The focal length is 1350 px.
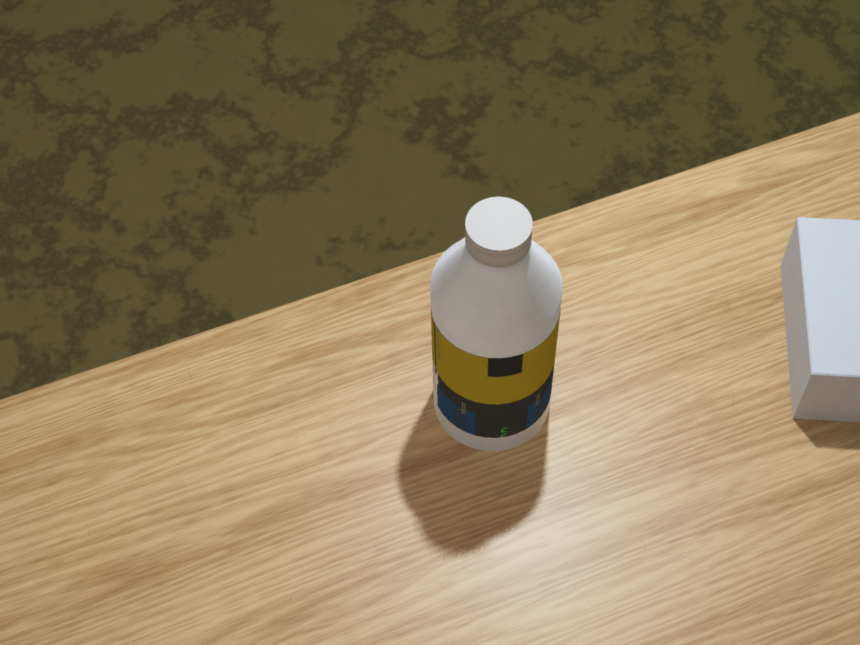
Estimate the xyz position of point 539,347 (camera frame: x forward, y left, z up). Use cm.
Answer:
(64.2, -5.2, -1.2)

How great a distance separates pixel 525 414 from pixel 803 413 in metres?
0.15

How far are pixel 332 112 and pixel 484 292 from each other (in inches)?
54.31

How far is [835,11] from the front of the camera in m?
2.05

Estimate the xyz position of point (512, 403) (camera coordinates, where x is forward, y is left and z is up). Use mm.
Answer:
(675, -41, -41)

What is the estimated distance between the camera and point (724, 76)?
1.98 metres

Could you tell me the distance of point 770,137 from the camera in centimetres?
191.1

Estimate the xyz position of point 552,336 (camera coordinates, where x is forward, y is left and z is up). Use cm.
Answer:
(64.8, -5.9, -0.7)

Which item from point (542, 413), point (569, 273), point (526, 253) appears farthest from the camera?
point (569, 273)

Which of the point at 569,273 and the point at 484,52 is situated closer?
the point at 569,273

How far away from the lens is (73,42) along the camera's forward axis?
203.9 cm

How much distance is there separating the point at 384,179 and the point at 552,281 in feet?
4.17

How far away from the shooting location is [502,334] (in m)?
0.62

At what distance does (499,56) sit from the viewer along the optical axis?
2007mm

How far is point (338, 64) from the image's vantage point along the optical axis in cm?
200.4

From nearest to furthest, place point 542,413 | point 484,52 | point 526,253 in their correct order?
point 526,253 → point 542,413 → point 484,52

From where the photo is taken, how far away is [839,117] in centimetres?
193.0

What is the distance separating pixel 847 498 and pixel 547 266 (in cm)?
20.9

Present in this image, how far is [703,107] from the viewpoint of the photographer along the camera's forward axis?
1.95 meters

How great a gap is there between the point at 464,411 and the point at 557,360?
0.08m

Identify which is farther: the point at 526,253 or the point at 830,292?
the point at 830,292

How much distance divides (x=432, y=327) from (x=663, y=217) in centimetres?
20.5

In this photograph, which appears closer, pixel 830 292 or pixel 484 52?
pixel 830 292
